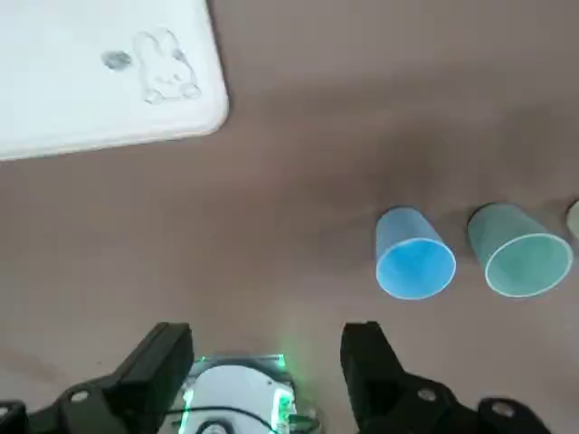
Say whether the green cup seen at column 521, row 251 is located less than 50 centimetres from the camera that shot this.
Yes

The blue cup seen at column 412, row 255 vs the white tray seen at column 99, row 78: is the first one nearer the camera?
No

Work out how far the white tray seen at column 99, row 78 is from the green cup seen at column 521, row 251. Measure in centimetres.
Around 47.7 centimetres

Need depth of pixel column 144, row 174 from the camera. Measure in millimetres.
Around 402 millimetres

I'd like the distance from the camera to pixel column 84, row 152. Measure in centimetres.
Around 39.3 centimetres

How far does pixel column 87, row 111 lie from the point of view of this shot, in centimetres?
Around 36.7 centimetres

